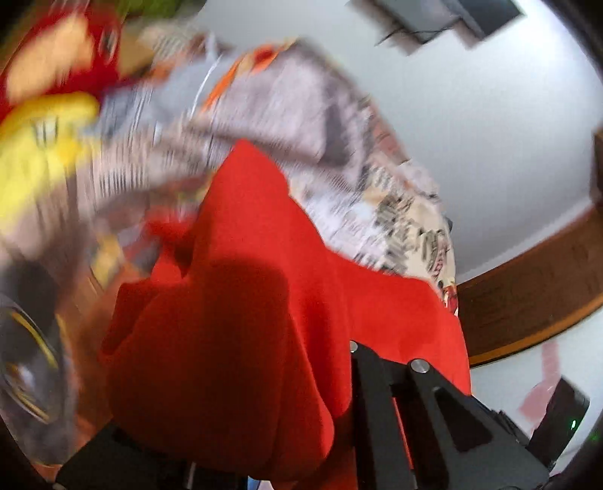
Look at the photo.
1. closer to camera: the spot at (410, 98) or the spot at (412, 169)?
The spot at (412, 169)
2. Is the spot at (251, 77) in excess of 15 cm from the lens? Answer yes or no.
Yes
3. please estimate depth for the spot at (492, 169)
104.5 cm
4. Length of the straight line joining the spot at (410, 98) and the spot at (251, 77)?
105.4 cm
5. From where the camera stands, is the spot at (395, 278) or the spot at (360, 113) closer?
The spot at (395, 278)
